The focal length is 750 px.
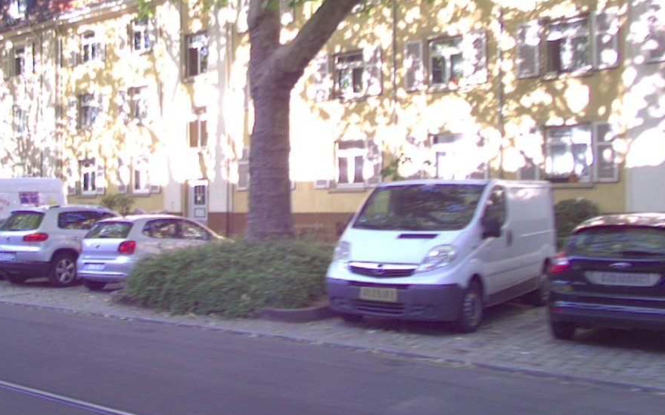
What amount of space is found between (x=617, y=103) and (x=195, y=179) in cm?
1505

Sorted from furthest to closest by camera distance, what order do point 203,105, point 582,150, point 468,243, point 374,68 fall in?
point 203,105, point 374,68, point 582,150, point 468,243

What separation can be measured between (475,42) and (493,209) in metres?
13.8

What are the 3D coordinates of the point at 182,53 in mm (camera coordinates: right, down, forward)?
(-6017, -6012, 29612)

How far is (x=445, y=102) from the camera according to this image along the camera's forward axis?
937 inches

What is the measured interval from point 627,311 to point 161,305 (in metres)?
6.33

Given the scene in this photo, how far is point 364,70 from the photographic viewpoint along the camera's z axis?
82.8 ft

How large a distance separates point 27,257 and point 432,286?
874 cm

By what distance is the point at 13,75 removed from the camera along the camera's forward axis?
3578 centimetres

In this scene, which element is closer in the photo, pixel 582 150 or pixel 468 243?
pixel 468 243

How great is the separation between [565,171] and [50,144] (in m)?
22.8

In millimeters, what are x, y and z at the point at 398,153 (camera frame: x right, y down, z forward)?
(1994, -1697, 24647)

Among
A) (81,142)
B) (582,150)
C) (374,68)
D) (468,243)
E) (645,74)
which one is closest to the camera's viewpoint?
(468,243)

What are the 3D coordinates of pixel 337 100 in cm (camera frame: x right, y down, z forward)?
(9, -355, 2601)

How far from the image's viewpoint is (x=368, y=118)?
82.8 feet

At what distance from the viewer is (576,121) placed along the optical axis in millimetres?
21828

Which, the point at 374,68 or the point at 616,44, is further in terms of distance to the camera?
the point at 374,68

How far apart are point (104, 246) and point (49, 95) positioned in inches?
907

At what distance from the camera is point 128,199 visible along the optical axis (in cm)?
2926

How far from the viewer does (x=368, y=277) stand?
9660 mm

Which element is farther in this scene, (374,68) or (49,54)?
(49,54)

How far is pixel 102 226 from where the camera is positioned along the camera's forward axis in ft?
46.4

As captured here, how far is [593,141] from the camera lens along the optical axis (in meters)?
21.6
